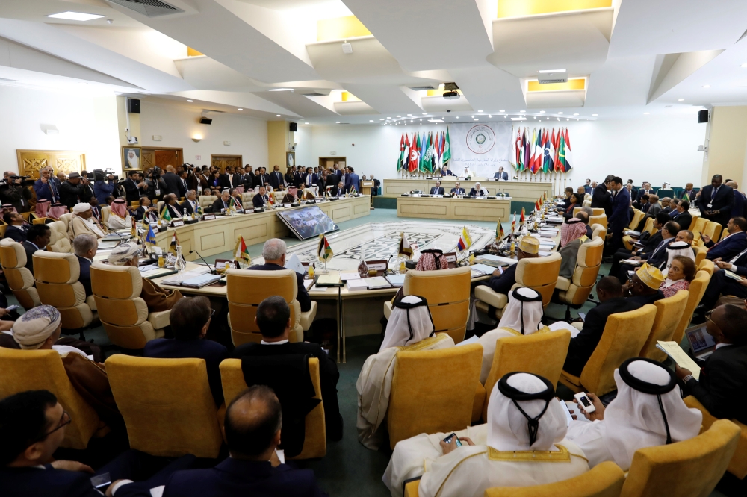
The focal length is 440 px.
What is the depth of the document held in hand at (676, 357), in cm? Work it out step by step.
Edges: (658, 340), (699, 374)
Actual size ≈ 30.0 cm
Size in the image = √((699 − 658)² + (374 − 340)²) = 53 px
Distance = focal length × actual size ÷ size in the image = 440 × 30.0 ÷ 53 = 249.1 cm
